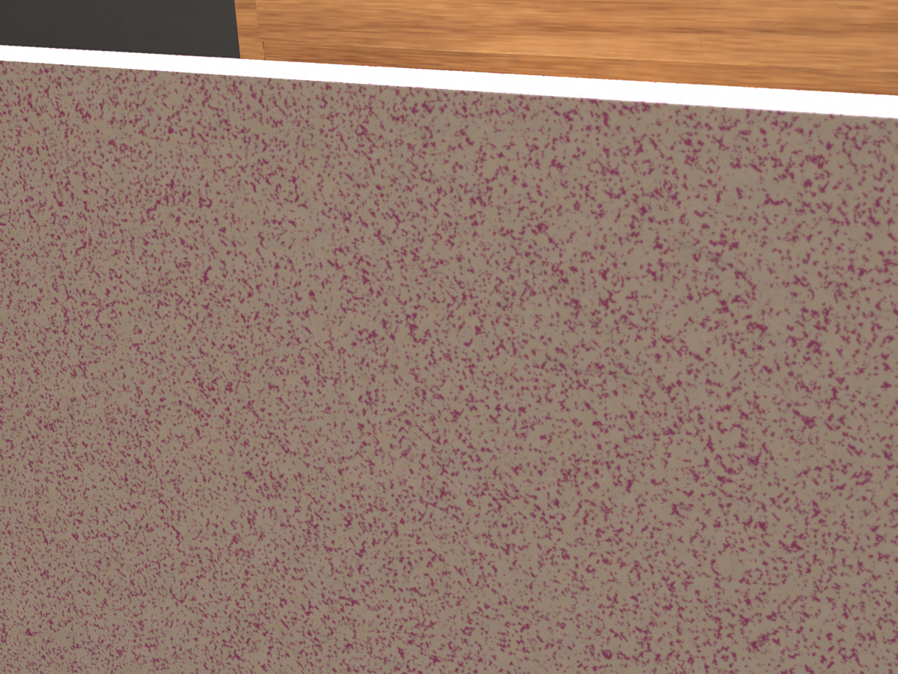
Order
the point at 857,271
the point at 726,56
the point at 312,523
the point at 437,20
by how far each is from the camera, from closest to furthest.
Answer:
the point at 857,271
the point at 312,523
the point at 726,56
the point at 437,20

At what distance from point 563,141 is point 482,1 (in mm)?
404

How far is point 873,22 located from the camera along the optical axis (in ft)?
2.003

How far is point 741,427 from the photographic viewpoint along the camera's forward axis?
0.326 metres

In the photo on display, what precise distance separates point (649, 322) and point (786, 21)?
34.0cm

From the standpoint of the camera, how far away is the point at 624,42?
68.0 cm

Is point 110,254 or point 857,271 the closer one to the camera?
point 857,271

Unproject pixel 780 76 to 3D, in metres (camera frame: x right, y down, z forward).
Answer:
(0.141, -0.111, 0.654)

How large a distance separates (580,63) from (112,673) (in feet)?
1.190

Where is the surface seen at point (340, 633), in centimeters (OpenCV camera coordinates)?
(-3.0, 8.1, 42.1)

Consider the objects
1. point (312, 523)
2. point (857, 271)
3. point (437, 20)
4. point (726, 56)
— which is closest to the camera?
point (857, 271)

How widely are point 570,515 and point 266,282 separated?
0.101 metres

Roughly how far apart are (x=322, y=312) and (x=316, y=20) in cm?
42.4

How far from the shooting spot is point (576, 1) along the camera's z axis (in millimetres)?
688

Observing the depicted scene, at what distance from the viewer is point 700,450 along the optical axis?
0.334 metres

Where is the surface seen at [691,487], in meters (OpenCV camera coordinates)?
(0.054, 0.033, 0.338)

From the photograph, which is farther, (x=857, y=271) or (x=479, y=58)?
(x=479, y=58)

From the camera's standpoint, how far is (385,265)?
371mm

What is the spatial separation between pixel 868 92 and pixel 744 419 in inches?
13.70

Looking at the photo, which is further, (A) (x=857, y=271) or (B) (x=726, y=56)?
(B) (x=726, y=56)

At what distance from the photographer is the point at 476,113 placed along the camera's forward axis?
0.342 metres

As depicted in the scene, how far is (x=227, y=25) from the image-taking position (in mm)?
4181

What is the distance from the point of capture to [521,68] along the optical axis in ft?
2.398
